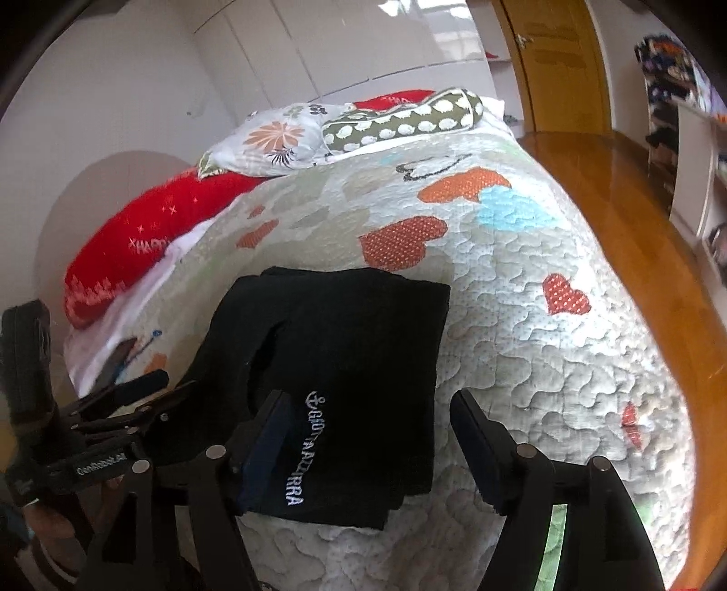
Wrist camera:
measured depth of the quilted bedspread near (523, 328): 16.7 cm
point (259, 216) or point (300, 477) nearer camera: point (300, 477)
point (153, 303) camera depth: 46.9 cm
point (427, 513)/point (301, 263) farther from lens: point (301, 263)
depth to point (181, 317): 36.1 cm
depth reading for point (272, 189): 61.2 cm
